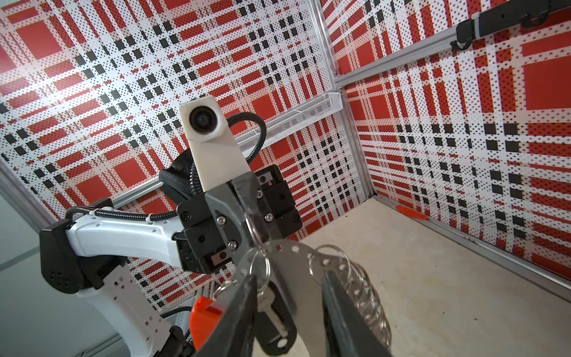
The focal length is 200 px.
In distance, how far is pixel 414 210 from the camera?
27.89 inches

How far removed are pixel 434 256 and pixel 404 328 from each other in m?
0.197

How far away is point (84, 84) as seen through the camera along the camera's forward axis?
1.879ft

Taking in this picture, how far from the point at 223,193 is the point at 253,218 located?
0.172ft

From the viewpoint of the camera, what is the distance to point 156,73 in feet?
2.012

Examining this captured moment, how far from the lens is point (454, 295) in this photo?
0.420m

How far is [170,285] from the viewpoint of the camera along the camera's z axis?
2.492 feet

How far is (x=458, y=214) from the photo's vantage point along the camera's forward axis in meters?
0.560

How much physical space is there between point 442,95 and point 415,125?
0.359 ft

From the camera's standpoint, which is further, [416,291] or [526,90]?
[416,291]

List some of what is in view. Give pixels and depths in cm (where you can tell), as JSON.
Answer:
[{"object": "keys", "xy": [271, 311]}, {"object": "orange strip", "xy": [411, 211], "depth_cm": 69.1}]

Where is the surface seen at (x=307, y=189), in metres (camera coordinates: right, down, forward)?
(0.080, 0.058, 0.828)

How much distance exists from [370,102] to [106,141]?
84.3 cm

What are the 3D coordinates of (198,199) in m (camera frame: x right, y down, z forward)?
(-0.078, 0.020, 0.173)

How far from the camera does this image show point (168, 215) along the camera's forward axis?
30.4 centimetres

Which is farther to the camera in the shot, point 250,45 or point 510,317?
point 250,45

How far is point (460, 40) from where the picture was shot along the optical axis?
0.329 meters

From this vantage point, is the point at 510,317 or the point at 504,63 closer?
the point at 504,63
